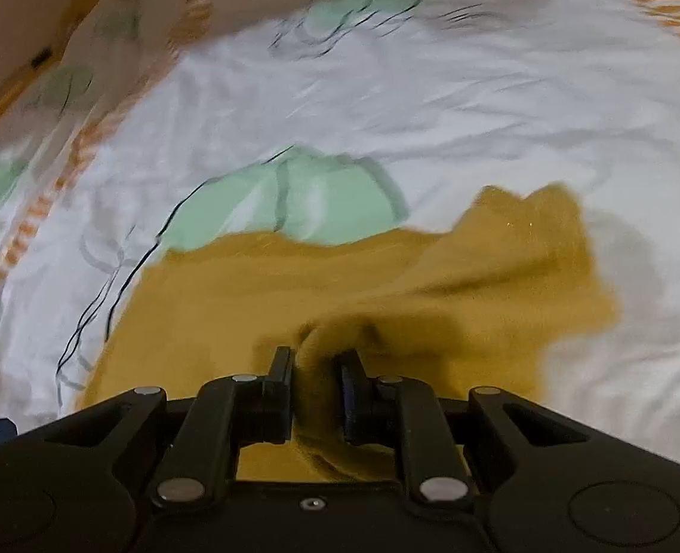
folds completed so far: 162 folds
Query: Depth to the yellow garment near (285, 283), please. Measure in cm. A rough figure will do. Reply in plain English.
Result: Roughly 27cm.
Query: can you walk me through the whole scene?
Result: a black two-fingered gripper reaches in from the bottom and has a fold of mustard yellow cloth between its fingers. the cloth is spread out with a bunched-up part on the right, lying on a wrinkled white sheet with a green, black and orange pattern.
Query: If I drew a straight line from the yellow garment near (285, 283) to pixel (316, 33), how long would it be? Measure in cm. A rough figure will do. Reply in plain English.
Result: Estimated: 42cm.
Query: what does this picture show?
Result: a black gripper pinching a piece of mustard yellow fabric on top of a patterned white sheet.
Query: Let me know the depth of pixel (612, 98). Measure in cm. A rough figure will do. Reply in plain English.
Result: 26cm.
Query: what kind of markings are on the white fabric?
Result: green rounded shapes, thin dark lines and orange dashes
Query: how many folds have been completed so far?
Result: 162 folds
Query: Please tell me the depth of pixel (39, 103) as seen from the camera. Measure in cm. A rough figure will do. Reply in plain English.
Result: Roughly 63cm.
